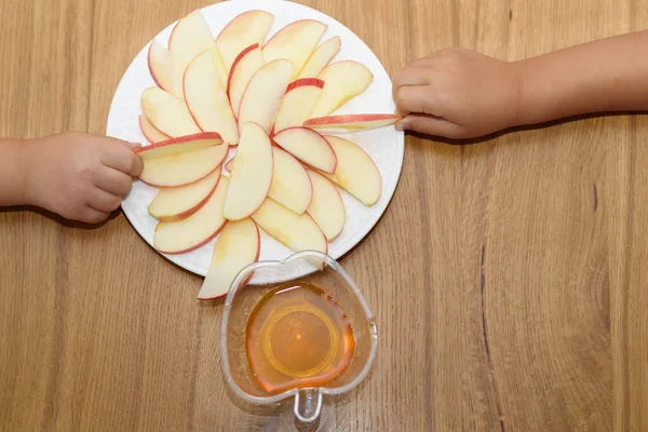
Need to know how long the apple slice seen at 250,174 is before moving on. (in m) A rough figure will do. 0.07 metres.
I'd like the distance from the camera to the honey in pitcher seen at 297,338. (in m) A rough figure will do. 0.72 metres.
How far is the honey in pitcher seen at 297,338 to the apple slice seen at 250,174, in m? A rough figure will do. 0.13 metres.
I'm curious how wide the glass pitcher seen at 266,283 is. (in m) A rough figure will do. 0.12 metres.
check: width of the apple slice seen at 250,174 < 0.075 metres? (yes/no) Yes.
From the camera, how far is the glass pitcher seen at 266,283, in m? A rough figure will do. 0.73 metres.
